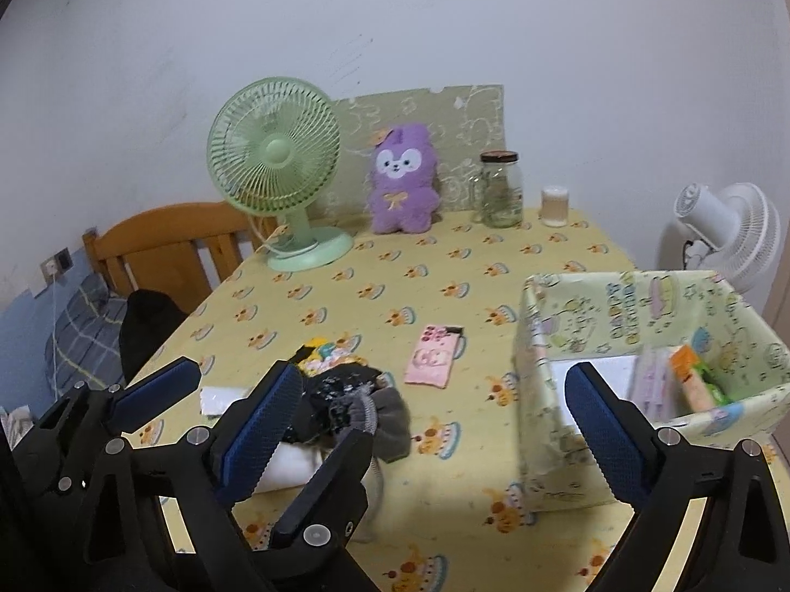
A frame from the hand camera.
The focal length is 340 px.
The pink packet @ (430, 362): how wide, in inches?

~1.6 inches

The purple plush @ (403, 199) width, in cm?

~12.3 centimetres

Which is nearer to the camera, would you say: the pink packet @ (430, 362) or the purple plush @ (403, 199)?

the pink packet

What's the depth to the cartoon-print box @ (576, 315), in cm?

~26.2 centimetres

